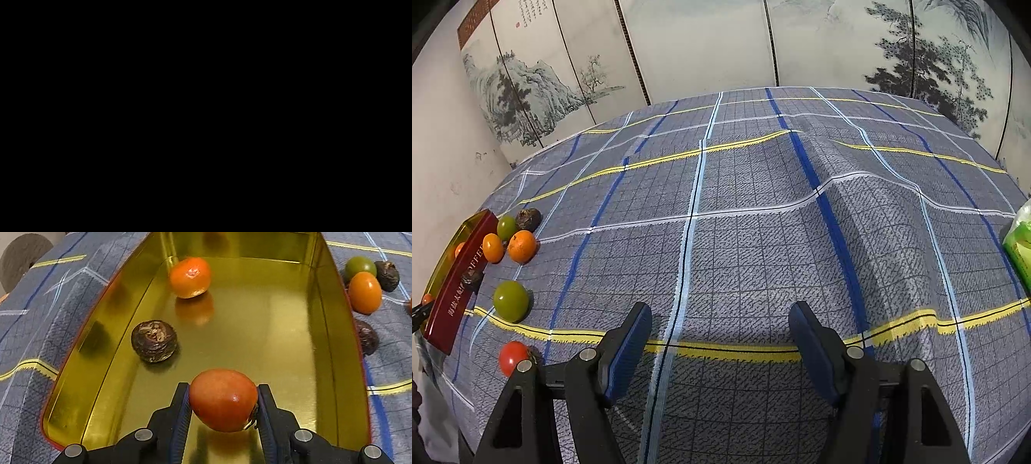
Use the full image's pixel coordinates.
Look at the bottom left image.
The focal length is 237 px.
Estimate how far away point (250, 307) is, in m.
0.210
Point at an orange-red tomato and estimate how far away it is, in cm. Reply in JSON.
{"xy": [223, 405], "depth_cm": 9.7}
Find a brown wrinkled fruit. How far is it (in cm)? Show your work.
Position in the image: (155, 341)
Opposite edges: (142, 322), (167, 359)
Apparent size = √((167 - 142)² + (359 - 322)²) = 45 px
Real size ≈ 3.4 cm
Distance from the camera = focal length × real size / apparent size = 237 × 3.4 / 45 = 17.9 cm
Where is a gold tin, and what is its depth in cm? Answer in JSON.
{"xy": [344, 314], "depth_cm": 14.3}
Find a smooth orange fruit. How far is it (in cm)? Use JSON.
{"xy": [364, 292], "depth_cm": 18.3}
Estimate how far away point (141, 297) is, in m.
0.222
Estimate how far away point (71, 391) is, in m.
0.127
